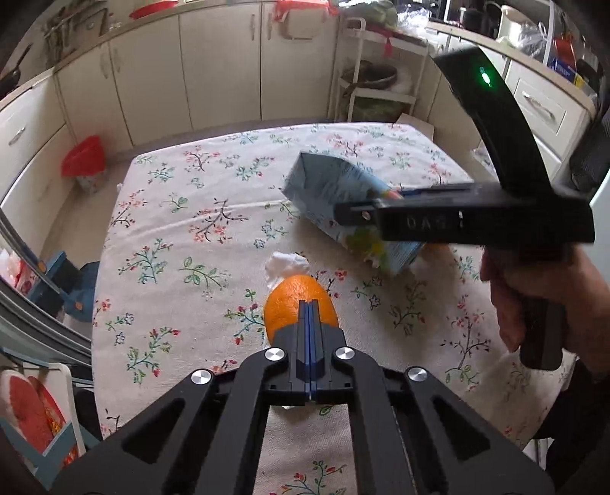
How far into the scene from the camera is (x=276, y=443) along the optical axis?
0.10 metres

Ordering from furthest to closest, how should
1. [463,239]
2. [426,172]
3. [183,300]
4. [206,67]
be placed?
[206,67] → [426,172] → [183,300] → [463,239]

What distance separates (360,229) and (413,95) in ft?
3.71

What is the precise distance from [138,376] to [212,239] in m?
0.13

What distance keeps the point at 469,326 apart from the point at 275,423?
167 millimetres

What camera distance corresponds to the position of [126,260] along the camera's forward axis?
168 mm

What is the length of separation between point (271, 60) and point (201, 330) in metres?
1.15

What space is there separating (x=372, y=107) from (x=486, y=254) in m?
1.05

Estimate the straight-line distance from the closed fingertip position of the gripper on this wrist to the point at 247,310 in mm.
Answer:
48

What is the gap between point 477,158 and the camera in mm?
649

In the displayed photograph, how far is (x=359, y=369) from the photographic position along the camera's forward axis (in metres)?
0.07

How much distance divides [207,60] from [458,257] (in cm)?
116.1

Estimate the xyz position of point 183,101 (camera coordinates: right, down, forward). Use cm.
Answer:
(-57.6, -70.3, 86.3)

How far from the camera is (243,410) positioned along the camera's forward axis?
0.05m

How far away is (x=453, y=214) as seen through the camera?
83mm

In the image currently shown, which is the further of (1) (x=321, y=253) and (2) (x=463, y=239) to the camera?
(1) (x=321, y=253)

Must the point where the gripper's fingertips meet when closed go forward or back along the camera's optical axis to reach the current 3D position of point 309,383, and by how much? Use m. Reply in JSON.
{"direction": "back", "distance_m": 0.059}

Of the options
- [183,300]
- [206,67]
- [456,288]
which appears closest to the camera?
[183,300]

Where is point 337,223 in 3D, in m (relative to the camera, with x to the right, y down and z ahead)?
(0.026, -0.020, 0.184)

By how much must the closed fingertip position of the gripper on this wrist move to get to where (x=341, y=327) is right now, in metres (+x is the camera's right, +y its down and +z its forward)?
(0.026, 0.020, 0.025)

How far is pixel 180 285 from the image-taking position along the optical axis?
16.4cm

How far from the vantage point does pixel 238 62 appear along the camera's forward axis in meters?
0.79

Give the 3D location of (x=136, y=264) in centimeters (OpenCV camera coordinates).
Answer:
(-14.6, 1.4, 16.8)

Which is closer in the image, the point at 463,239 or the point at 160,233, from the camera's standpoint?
the point at 463,239

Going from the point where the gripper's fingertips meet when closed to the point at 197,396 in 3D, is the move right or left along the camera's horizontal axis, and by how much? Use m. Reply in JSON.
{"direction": "left", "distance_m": 0.032}

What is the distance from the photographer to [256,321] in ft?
0.50

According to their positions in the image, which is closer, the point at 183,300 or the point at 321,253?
the point at 183,300
